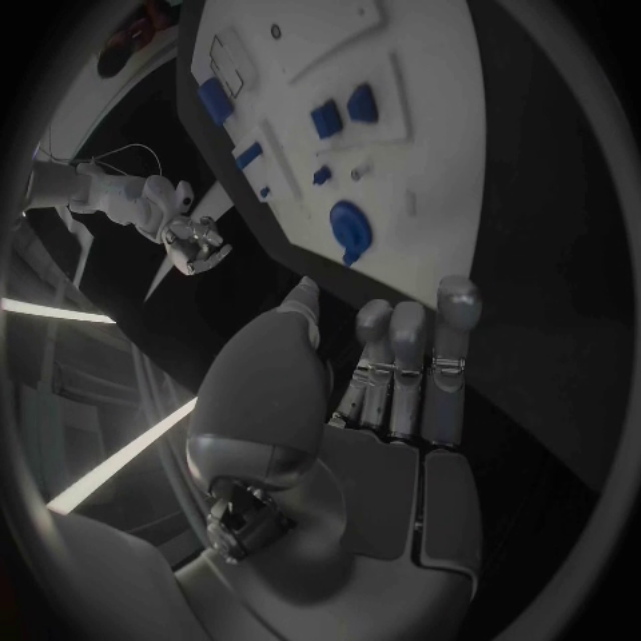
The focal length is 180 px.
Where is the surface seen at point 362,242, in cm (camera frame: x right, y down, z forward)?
(4.6, -7.7, 21.1)

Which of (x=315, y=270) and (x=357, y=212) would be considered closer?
(x=357, y=212)

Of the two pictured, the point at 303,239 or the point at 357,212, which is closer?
the point at 357,212

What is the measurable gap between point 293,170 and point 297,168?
0.037 ft

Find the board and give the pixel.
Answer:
(402, 82)

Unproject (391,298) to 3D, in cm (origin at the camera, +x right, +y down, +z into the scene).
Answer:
(10.3, -2.8, 26.7)

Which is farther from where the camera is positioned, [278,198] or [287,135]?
[278,198]

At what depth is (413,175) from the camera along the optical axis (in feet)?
0.38

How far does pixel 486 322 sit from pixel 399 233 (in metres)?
0.12

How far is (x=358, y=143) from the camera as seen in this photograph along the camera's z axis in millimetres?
121

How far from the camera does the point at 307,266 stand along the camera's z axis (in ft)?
1.53

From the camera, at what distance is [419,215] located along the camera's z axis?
13.8 cm

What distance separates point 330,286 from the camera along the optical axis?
0.43 metres

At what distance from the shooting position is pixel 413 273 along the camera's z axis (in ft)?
0.64

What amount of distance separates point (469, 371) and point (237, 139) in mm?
479

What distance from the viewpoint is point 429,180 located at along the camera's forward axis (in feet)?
0.36

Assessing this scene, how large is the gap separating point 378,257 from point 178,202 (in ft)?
1.28

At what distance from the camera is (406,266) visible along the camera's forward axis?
0.20m
